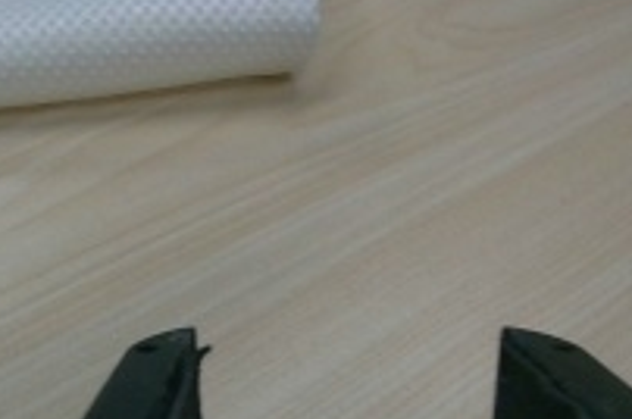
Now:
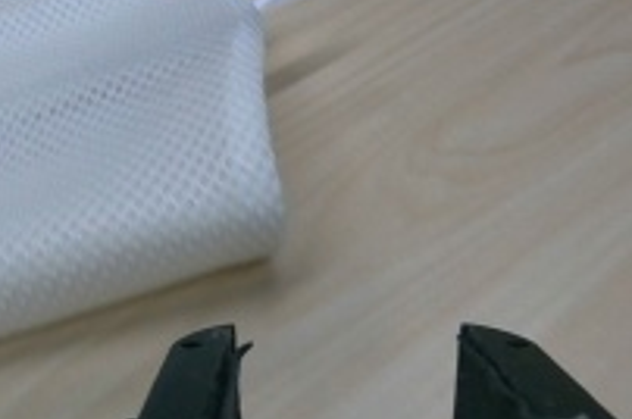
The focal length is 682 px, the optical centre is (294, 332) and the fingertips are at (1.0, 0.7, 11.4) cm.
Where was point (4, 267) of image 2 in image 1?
[71, 29]
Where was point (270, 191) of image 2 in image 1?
[310, 0]
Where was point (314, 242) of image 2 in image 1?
[333, 73]
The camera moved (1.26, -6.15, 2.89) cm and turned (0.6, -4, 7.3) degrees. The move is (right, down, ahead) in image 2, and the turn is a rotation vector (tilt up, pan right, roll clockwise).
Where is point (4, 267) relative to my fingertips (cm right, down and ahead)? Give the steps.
Match in image 1: (71, 29)
Lens distortion: small
Corrected for the turn = (71, 29) rotated by (-0.6, 4, -7.3) degrees = (88, 71)
Parallax in y = 71 − 267 = -196 px
Pixels from centre = 71 − 332 = -261 px
Depth = (focal length × move down − pixels from centre × move ahead) ÷ parallax = (682 × (-6.15) − (-261) × 2.89) ÷ (-196) = (-4194.3 − (-754.29)) ÷ (-196) = -3440.01 ÷ (-196) = 17.6 cm
Right of the camera = (x − centre x) × depth ÷ focal length = (4 − 294) × 17.6 ÷ 682 = -7.5 cm
Down from the camera = (y − centre y) × depth ÷ focal length = (267 − 332) × 17.6 ÷ 682 = -1.7 cm
From the fingertips = (right, down, depth) − fingertips = (-7.5, -1.7, 17.6) − (1.0, 0.7, 11.4) = (-8.5, -2.4, 6.2) cm
Would closing now pinch that exact spot? no
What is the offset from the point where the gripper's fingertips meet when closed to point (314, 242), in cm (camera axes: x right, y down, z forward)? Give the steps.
Match in image 1: (333, 73)
Lens distortion: small
Corrected for the turn = (333, 73) rotated by (-0.6, 4, -7.3) degrees = (348, 74)
Parallax in y = 74 − 242 = -168 px
Pixels from centre = 74 − 332 = -258 px
Depth = (focal length × move down − pixels from centre × move ahead) ÷ parallax = (682 × (-6.15) − (-258) × 2.89) ÷ (-168) = (-4194.3 − (-745.62)) ÷ (-168) = -3448.68 ÷ (-168) = 20.5 cm
Right of the camera = (x − centre x) × depth ÷ focal length = (314 − 294) × 20.5 ÷ 682 = 0.6 cm
Down from the camera = (y − centre y) × depth ÷ focal length = (242 − 332) × 20.5 ÷ 682 = -2.7 cm
From the fingertips = (right, down, depth) − fingertips = (0.6, -2.7, 20.5) − (1.0, 0.7, 11.4) = (-0.4, -3.4, 9.1) cm
Would closing now pinch that exact spot? no
